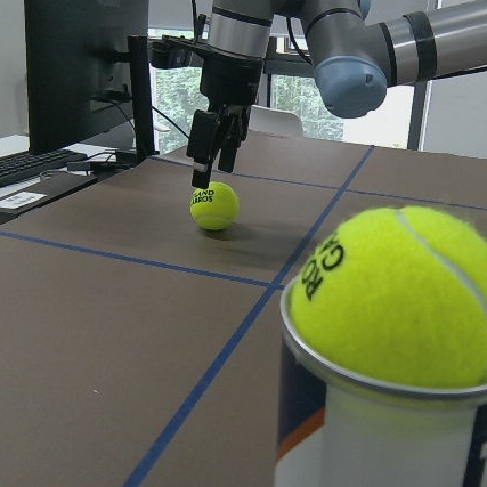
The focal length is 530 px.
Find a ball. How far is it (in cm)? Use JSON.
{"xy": [406, 298], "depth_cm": 13.4}
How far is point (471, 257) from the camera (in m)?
0.142
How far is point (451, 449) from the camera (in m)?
0.137
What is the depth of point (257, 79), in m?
0.663
